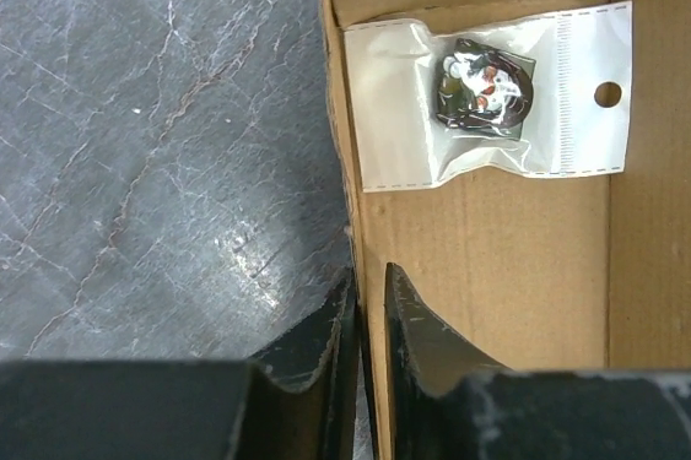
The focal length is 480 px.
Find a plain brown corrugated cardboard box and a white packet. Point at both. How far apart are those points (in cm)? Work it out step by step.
Plain brown corrugated cardboard box: pixel (622, 270), depth ≈ 16.5 cm
White packet: pixel (573, 136), depth ≈ 15.4 cm
Gap across the image ≈ 4.9 cm
Depth gap = 16.5 − 15.4 = 1.1 cm
Distance = √(gap across the image² + depth gap²) = √(4.9² + 1.1²) = 5.0 cm
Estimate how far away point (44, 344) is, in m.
0.160
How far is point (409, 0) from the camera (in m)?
0.144
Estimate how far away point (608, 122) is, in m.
0.155
